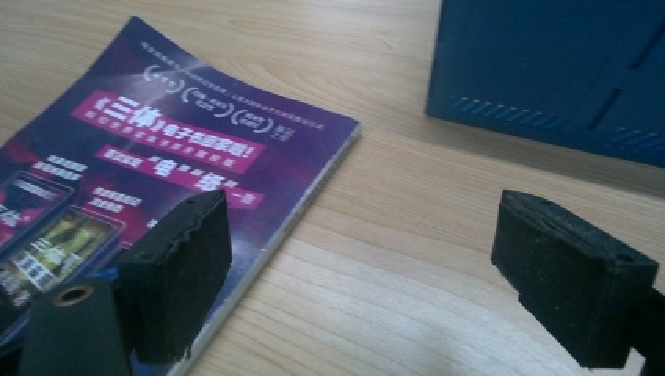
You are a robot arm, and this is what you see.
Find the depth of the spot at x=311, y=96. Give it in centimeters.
23.7 cm
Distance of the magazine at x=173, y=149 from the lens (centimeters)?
20.5 cm
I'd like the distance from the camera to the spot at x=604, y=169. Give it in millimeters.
178 mm
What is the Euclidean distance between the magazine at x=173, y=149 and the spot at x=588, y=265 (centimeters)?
20.5 cm
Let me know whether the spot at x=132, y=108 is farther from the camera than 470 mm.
No
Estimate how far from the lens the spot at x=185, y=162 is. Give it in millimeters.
198 mm
